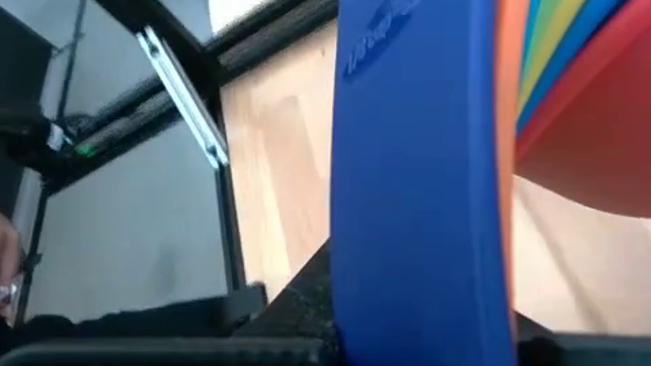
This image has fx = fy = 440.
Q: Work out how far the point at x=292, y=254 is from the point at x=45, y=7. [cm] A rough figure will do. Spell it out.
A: Three hundred twenty-five centimetres
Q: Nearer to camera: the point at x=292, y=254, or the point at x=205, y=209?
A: The point at x=292, y=254
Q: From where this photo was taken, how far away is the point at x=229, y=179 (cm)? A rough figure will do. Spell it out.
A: Forty-six centimetres
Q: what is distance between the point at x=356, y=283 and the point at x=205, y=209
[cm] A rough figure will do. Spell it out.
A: Forty-one centimetres
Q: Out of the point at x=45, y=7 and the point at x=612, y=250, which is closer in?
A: The point at x=612, y=250
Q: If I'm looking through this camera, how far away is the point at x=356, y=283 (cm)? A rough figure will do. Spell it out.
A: Seven centimetres
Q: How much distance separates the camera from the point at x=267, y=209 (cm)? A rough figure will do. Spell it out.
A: Forty-one centimetres
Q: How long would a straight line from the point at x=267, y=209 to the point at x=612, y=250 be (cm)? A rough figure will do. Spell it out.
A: Twenty-seven centimetres
